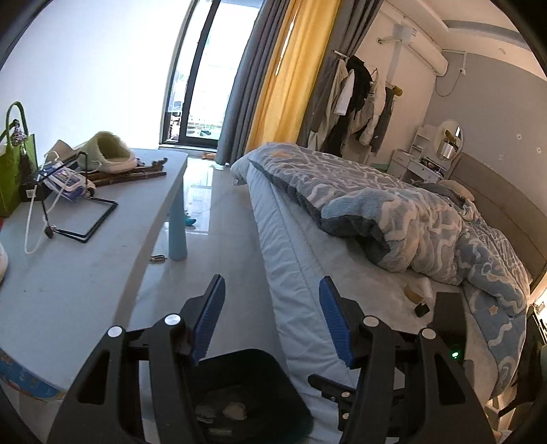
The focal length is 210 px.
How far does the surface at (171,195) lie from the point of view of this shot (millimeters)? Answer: 443 mm
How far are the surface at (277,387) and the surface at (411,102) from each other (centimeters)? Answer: 293.9 cm
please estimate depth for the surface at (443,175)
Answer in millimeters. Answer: 1663 mm
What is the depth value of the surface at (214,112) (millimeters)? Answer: 1907 mm
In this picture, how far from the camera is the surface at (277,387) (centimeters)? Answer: 34.7 cm
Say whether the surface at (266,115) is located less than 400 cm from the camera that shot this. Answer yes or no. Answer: Yes
